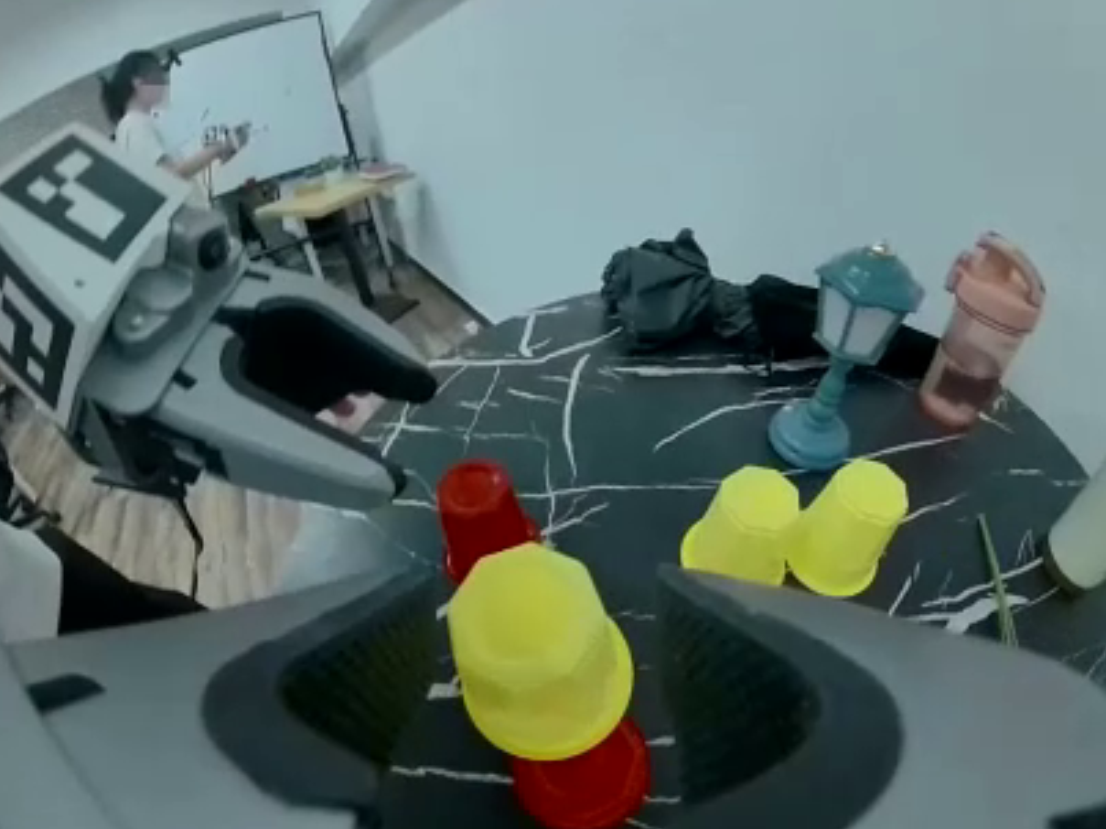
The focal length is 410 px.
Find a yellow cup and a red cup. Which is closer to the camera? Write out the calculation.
Yellow cup: pixel (542, 662), depth ≈ 8.2 cm
Red cup: pixel (481, 514), depth ≈ 23.6 cm
Comparison: 8.2 < 23.6
Closer to the camera: yellow cup
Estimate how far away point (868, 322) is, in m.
0.24
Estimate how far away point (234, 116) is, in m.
1.89
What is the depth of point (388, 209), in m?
2.78
